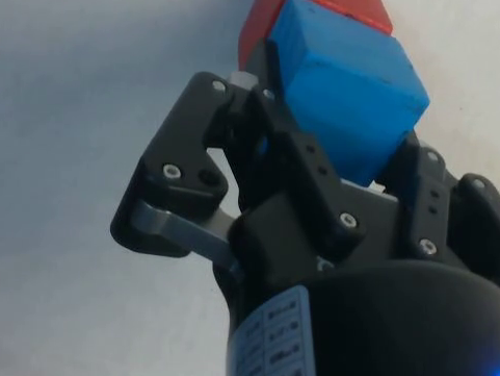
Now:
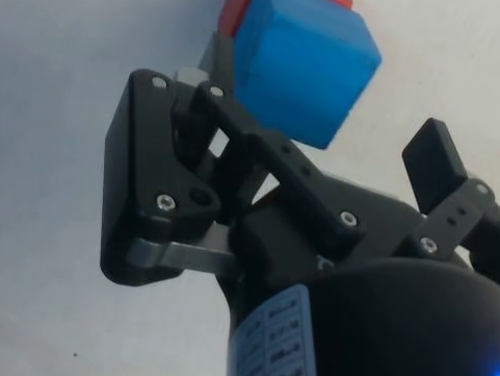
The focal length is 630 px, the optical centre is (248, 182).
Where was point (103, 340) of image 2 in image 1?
[107, 369]
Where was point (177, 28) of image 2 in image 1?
[192, 47]
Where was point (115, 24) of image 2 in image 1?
[125, 42]
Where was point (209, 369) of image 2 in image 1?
out of view
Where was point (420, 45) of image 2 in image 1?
[463, 70]
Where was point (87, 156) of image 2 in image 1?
[92, 181]
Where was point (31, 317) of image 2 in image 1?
[31, 344]
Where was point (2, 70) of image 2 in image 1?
[0, 89]
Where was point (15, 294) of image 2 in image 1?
[14, 321]
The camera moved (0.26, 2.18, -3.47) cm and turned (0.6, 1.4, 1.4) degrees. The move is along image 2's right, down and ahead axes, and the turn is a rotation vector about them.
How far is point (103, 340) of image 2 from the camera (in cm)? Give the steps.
In image 1: (107, 369)
Lens distortion: small
Without the rotation = (107, 369) rotated by (-0.6, -1.4, -1.4) degrees = (95, 381)
Shift in y = 381 - 340 = 41 px
Pixels from centre = 381 - 182 = 199 px
Depth = (focal length * move down - pixels from centre * move ahead) / shift = (630 * 2.18 - 199 * (-3.47)) / 41 = (1373.4 - (-690.53)) / 41 = 2063.93 / 41 = 50.3 cm
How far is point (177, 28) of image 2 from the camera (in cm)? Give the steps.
In image 1: (192, 47)
Lens distortion: small
Without the rotation = (192, 47) rotated by (-0.6, -1.4, -1.4) degrees = (173, 55)
Shift in y = 55 - 28 = 27 px
Pixels from centre = 55 - 182 = -127 px
Depth = (focal length * move down - pixels from centre * move ahead) / shift = (630 * 2.18 - (-127) * (-3.47)) / 27 = (1373.4 - 440.69) / 27 = 932.71 / 27 = 34.5 cm
